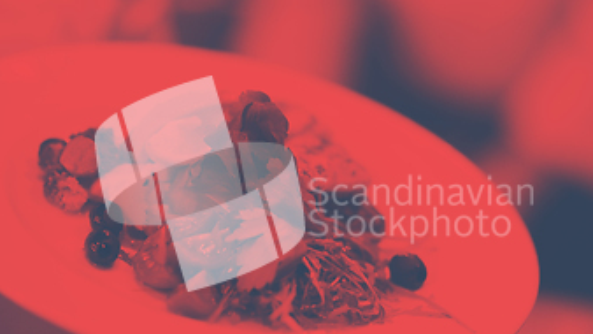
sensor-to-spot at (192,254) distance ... 23.8 cm.
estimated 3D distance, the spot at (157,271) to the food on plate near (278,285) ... 5.1 cm.
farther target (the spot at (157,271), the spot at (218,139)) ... The spot at (218,139).
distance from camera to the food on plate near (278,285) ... 24.9 cm.
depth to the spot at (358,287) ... 25.8 cm.
